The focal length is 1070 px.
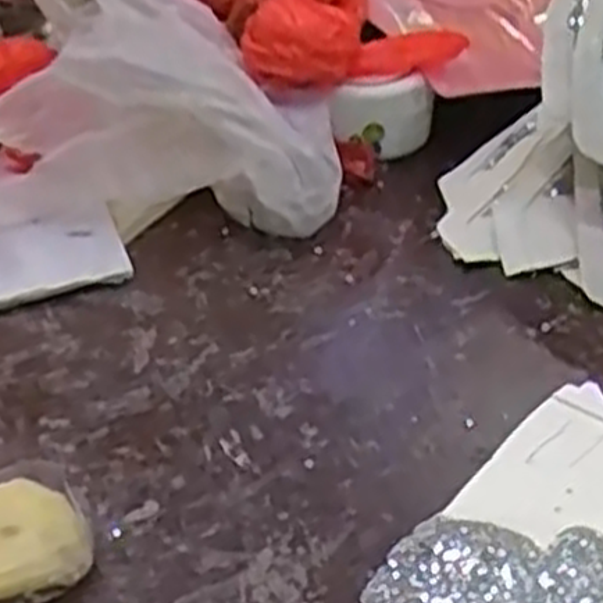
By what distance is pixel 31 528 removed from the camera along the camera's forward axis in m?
0.46

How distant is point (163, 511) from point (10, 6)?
696 millimetres

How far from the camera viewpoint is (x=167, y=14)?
77.1cm

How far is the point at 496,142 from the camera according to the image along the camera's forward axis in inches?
30.94

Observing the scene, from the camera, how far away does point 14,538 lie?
17.94 inches

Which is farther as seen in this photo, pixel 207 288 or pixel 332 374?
pixel 207 288

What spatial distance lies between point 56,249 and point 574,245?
32.4 centimetres

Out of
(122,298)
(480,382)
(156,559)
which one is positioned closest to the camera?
(156,559)

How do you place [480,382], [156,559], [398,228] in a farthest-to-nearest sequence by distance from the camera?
[398,228], [480,382], [156,559]

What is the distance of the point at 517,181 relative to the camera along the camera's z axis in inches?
27.99

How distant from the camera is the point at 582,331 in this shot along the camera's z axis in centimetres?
61.4

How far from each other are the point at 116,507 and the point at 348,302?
8.24 inches

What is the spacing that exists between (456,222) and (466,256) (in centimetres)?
4.0

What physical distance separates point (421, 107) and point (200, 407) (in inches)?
12.73

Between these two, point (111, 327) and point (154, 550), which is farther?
point (111, 327)

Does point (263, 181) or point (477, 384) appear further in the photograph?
point (263, 181)

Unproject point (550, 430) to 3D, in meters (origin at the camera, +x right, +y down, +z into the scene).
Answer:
(0.125, 0.064, 0.531)

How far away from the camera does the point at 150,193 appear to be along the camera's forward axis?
696mm

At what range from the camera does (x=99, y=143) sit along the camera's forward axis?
68.2 centimetres

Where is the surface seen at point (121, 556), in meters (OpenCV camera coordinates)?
(-0.081, 0.114, 0.474)

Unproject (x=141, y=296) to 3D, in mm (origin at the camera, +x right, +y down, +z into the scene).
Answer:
(-97, -3, 649)

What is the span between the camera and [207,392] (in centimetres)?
57.2

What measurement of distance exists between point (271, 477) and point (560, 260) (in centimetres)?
24.9
